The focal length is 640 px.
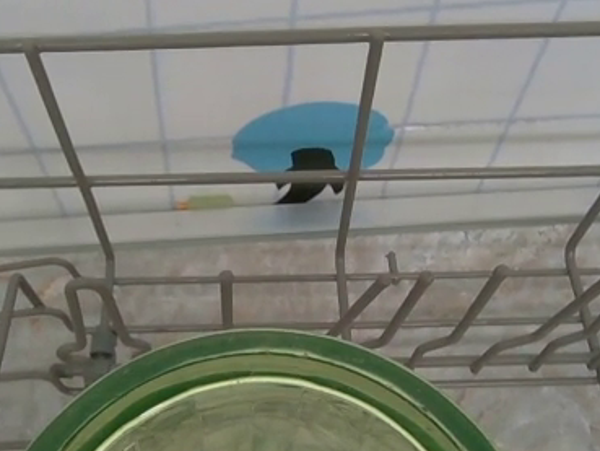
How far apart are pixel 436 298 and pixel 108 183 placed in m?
0.179

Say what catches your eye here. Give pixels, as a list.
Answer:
- large grey wire dish rack [228, 41]

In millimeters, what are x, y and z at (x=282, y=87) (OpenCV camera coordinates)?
(-10, -70, 333)

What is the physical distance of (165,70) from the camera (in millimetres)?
316

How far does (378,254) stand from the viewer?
1.178ft

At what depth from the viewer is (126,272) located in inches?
13.32

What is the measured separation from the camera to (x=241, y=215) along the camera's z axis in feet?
1.300

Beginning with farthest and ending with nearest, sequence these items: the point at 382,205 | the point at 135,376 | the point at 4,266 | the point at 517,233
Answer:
the point at 382,205 > the point at 517,233 > the point at 4,266 > the point at 135,376

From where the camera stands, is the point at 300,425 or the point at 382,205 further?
the point at 382,205

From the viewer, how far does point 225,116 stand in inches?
13.58

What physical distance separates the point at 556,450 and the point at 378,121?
19.0 centimetres

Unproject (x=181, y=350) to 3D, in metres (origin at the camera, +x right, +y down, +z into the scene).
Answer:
(-0.016, 0.016, 0.082)

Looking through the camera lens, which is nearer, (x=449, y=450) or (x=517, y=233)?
(x=449, y=450)

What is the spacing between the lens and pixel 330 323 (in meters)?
0.327

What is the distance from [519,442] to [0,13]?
305 mm

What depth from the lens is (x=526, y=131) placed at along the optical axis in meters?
0.378

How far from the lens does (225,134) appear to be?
354 mm

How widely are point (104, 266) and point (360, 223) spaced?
0.154 metres
